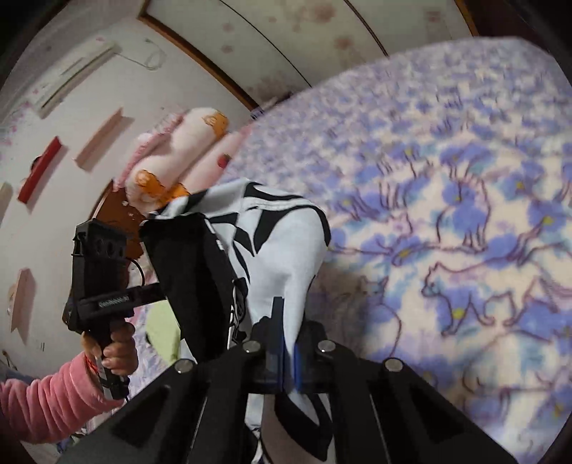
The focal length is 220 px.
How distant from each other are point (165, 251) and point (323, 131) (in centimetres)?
47.6

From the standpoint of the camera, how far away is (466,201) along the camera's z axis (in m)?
0.173

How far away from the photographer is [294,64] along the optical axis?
4.326 feet

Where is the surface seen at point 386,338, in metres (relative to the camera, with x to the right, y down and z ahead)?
(0.088, 0.082, 0.166)

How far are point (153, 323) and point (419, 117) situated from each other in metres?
0.750

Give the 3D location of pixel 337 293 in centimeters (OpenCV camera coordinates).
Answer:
(5.5, 5.3, 23.1)

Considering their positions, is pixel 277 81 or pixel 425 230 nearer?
pixel 425 230

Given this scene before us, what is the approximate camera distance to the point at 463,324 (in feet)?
0.407

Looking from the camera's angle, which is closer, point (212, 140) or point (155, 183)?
point (155, 183)

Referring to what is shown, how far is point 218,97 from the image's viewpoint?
165.1cm

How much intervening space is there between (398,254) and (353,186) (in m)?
0.140

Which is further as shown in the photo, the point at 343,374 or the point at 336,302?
the point at 336,302

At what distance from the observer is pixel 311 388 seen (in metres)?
0.069

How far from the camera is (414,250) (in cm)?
19.5

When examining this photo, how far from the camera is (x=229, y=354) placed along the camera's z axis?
0.246 ft

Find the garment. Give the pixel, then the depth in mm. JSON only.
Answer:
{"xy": [193, 278], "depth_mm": 186}

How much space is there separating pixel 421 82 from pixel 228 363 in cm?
59.9

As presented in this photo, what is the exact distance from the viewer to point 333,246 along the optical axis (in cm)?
27.2
